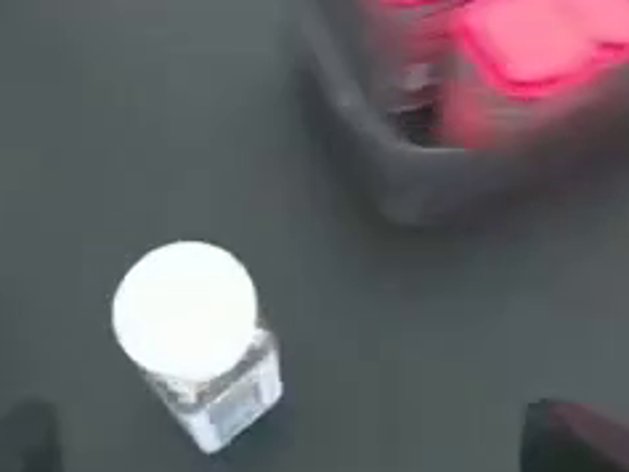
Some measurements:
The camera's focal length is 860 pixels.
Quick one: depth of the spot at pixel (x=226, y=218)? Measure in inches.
Approximately 16 inches.
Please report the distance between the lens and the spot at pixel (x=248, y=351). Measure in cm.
Somewhere near 28 centimetres.
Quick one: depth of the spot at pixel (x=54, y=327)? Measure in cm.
About 38 centimetres from the camera.
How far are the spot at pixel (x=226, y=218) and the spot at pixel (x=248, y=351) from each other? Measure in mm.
Somewhere around 133 millimetres.
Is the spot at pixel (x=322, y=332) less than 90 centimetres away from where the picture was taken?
yes
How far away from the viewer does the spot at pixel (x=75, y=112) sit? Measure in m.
Depth: 0.44 metres.
